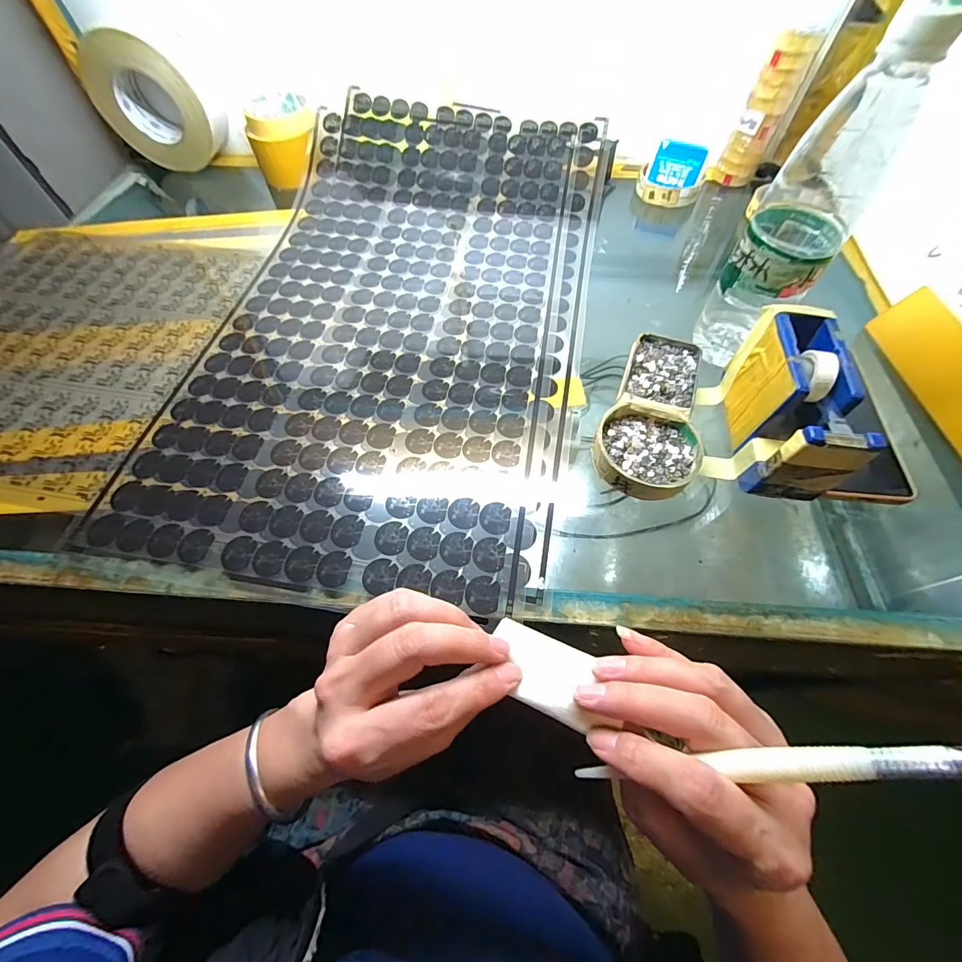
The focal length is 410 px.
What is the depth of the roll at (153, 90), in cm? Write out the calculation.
Edge pixels: (87, 29), (212, 161)
True size ≈ 24.2 cm
Apparent size = √((212 − 87)² + (161 − 29)²) = 182 px
Depth = focal length × true size / apparent size = 410 × 24.2 / 182 = 54.5 cm
